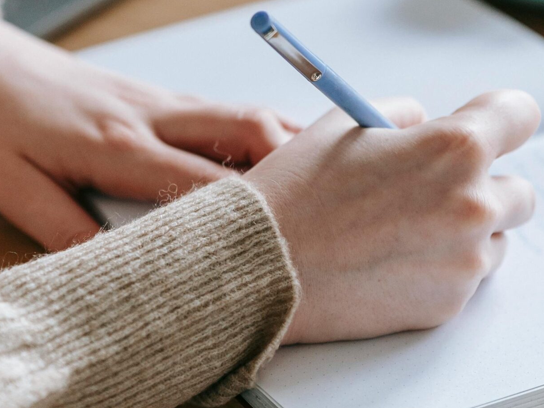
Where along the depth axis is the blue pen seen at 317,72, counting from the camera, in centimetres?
Maybe 64.5 cm.

